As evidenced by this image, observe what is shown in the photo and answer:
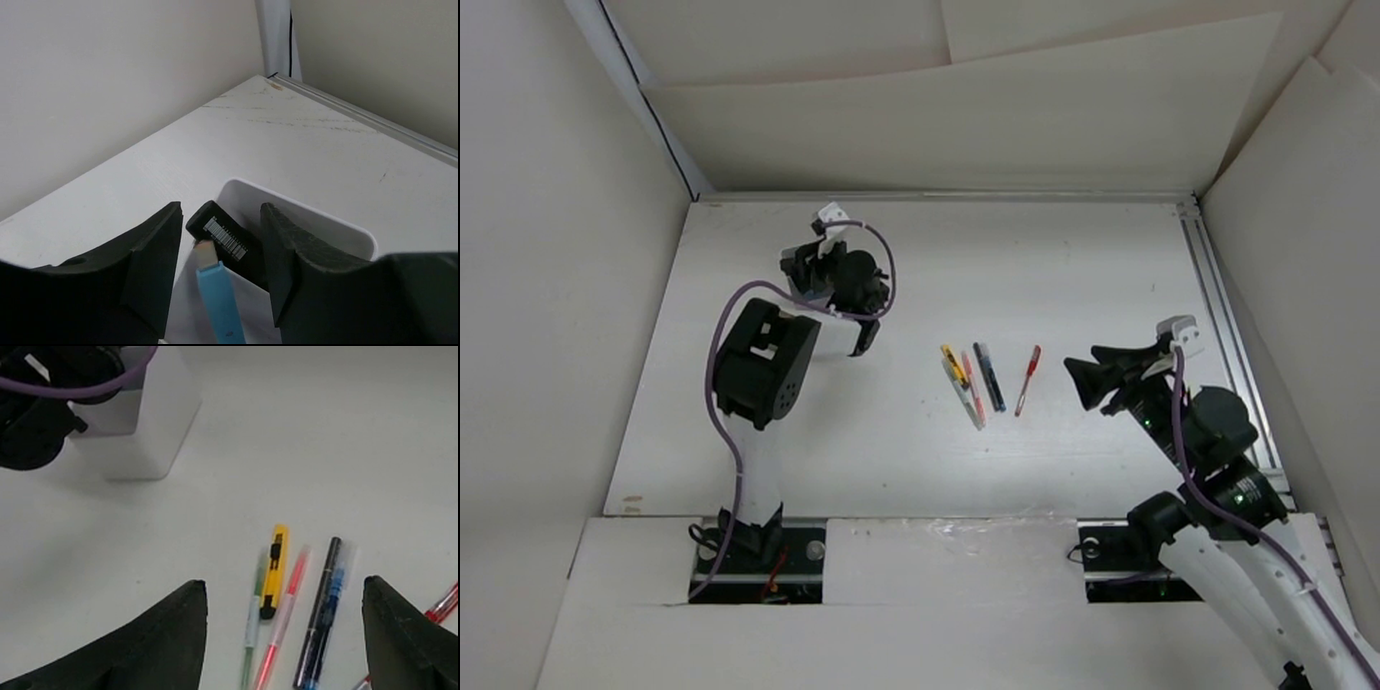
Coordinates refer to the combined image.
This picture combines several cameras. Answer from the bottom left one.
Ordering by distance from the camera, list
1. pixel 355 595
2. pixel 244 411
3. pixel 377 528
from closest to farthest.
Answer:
pixel 355 595 < pixel 377 528 < pixel 244 411

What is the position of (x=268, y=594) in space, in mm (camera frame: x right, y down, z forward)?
(36, 67, 446)

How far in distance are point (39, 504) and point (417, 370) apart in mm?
481

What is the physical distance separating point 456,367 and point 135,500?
395mm

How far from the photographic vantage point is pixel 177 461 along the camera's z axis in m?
0.613

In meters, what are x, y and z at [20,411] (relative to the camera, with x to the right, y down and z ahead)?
(-0.156, -0.080, 0.408)

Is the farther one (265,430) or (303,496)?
(265,430)

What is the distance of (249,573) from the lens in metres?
0.475

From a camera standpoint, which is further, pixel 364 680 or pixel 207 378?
pixel 207 378

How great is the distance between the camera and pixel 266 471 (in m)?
0.550

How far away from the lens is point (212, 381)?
69.3cm

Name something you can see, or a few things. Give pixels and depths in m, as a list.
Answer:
- red pen (447,602): 0.383 m
- green pen (249,648): 0.423 m
- pink pen (281,628): 0.424 m

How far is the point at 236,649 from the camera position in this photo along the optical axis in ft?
1.417

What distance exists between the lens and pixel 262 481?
54.2 centimetres

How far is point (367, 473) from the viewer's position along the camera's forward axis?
497mm

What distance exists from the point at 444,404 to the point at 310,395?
0.159 metres

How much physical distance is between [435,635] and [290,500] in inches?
16.58

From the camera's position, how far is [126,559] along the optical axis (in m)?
0.544
